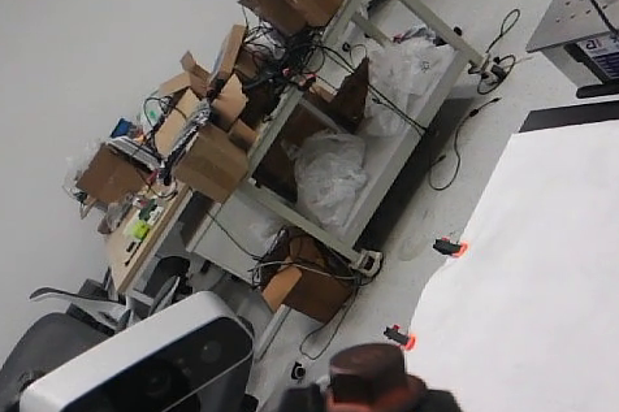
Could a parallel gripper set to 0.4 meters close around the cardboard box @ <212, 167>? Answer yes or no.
yes
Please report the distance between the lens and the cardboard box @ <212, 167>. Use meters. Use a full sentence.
From where the picture was taken, the cardboard box @ <212, 167> is about 2.28 meters away.
